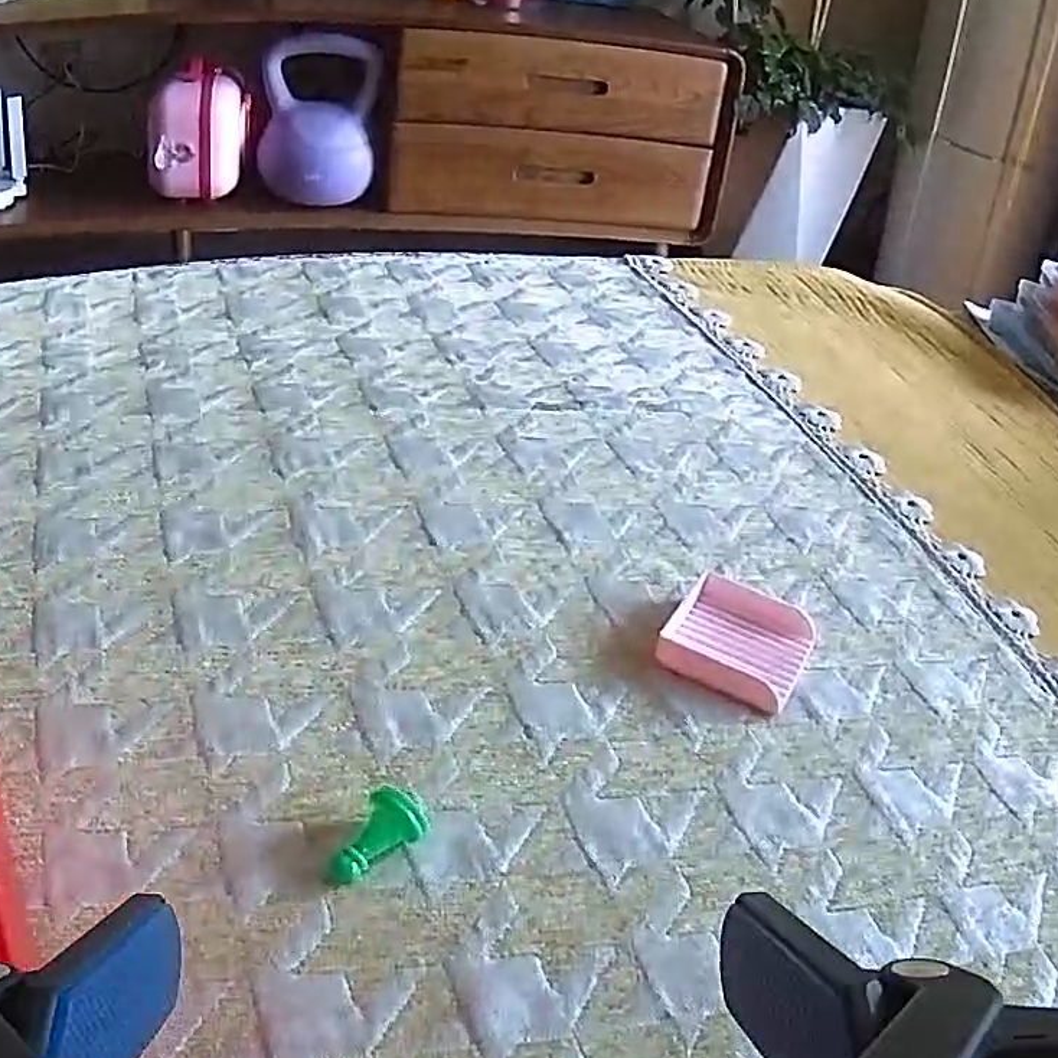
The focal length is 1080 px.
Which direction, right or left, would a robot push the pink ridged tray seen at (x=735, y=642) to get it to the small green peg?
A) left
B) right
A)

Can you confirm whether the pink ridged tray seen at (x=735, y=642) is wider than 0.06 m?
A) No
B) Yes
A)

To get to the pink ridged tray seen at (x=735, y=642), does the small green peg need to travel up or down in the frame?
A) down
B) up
B)

